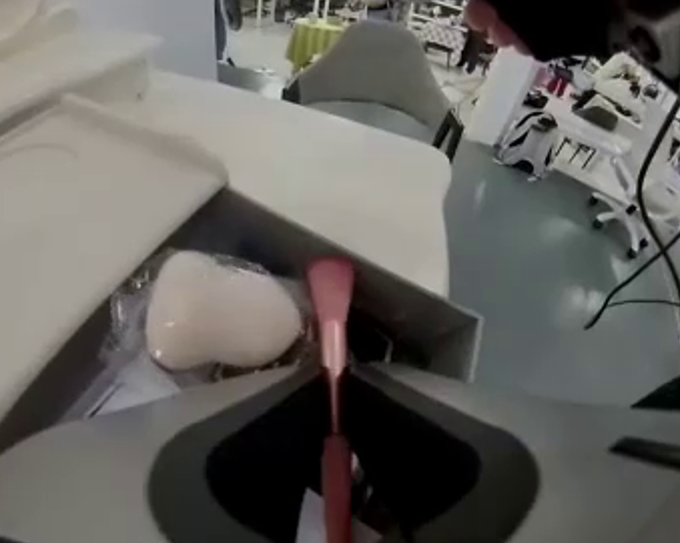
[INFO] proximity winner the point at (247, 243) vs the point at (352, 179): the point at (247, 243)
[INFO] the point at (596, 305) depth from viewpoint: 1216mm
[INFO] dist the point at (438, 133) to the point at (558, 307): 940mm
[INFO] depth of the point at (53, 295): 75mm
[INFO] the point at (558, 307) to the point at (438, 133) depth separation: 368mm
